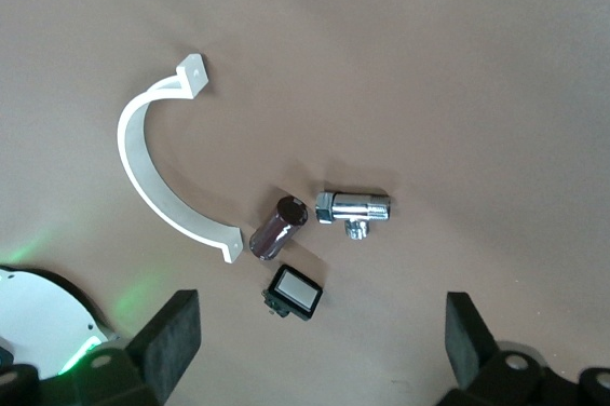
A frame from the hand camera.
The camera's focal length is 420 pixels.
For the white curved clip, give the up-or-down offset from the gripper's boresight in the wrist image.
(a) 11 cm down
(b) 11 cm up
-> b
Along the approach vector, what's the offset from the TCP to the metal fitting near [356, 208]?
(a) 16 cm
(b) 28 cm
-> a
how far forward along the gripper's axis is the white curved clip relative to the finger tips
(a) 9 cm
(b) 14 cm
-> b
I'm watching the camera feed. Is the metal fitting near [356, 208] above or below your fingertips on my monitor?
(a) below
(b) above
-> b
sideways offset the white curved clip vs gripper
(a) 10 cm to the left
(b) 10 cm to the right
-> a
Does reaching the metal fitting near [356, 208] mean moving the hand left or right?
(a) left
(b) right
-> b
